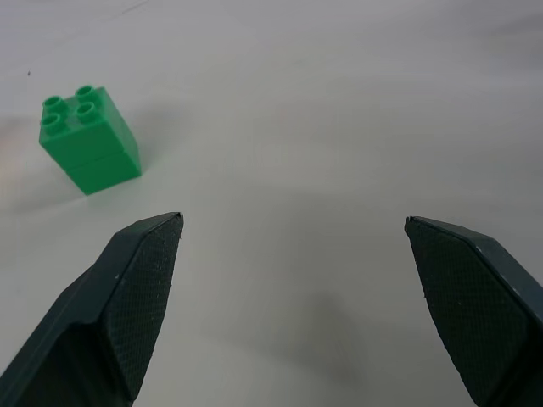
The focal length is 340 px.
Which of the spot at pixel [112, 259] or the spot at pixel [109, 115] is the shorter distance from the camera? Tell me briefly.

Going with the spot at pixel [112, 259].

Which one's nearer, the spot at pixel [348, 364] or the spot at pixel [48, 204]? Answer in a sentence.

The spot at pixel [348, 364] is closer to the camera.

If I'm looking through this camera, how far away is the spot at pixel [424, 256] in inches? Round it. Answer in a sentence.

It's 4 inches away.

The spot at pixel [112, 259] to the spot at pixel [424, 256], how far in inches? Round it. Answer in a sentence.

I get 3 inches.

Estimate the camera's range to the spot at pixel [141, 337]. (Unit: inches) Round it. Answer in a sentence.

It's 3 inches away.

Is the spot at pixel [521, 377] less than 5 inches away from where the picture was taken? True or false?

True

